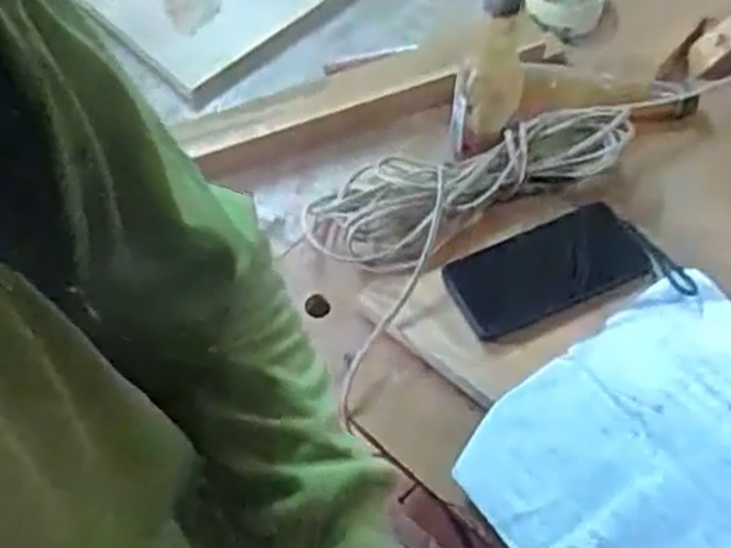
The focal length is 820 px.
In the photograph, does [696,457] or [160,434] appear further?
[696,457]

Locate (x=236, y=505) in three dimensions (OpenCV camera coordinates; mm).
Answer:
(-54, 98, 346)

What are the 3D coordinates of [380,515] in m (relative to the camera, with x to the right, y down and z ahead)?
(0.006, 0.099, 0.338)

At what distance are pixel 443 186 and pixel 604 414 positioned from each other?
0.223 meters

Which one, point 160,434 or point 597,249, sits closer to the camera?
point 160,434

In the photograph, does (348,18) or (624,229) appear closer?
(624,229)

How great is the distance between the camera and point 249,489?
0.345 meters

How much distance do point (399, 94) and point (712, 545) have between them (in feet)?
1.524

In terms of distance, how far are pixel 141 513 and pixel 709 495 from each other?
17.36 inches

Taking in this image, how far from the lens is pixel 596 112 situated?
0.726 metres

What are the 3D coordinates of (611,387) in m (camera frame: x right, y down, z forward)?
(0.189, 0.088, 0.643)

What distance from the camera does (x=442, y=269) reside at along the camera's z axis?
685 mm

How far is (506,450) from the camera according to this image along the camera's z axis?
61.5cm

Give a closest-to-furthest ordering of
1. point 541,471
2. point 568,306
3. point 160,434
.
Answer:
point 160,434 < point 541,471 < point 568,306

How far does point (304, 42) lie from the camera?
87.2 centimetres

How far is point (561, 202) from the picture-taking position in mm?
731

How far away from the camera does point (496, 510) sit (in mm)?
598

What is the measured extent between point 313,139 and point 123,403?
499mm

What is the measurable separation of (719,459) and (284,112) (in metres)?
0.490

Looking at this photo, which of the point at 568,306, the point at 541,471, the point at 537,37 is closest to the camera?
the point at 541,471

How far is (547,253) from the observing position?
0.699 meters

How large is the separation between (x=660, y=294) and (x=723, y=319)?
0.168ft

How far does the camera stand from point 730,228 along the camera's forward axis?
770 mm
